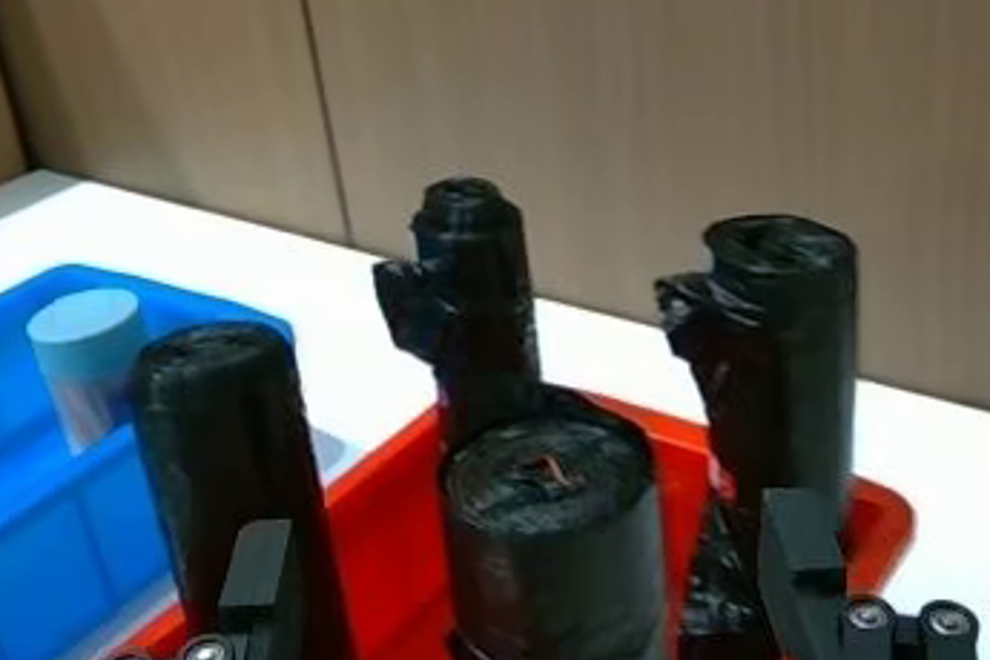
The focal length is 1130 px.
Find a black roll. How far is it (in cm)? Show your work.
Position in the image: (549, 495)
Opposite edges: (452, 584), (664, 575)
Apparent size = sqrt((664 - 452)^2 + (584 - 575)^2) = 212 px
Physical size ≈ 4.4 cm
Distance = focal length * physical size / apparent size = 1130 * 4.4 / 212 = 23.5 cm
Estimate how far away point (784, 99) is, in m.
0.520
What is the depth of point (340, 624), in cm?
32.6
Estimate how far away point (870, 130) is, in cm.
49.9
